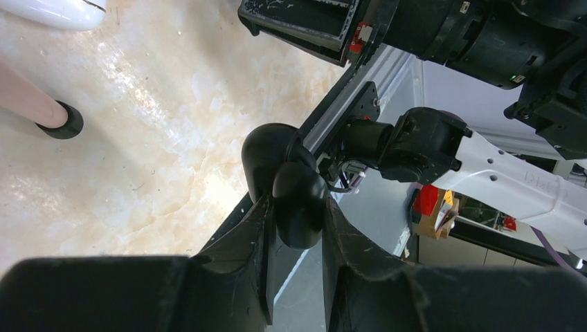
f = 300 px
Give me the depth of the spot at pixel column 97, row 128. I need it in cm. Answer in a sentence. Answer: It's roughly 19.3 cm from the lens.
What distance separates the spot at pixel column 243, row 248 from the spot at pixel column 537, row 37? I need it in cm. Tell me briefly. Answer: ~21.0 cm
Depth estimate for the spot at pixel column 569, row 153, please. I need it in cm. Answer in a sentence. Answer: The camera is 21.7 cm from the spot at pixel column 569, row 153.
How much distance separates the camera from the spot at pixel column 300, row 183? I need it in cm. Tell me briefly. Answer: 12.0 cm, roughly.
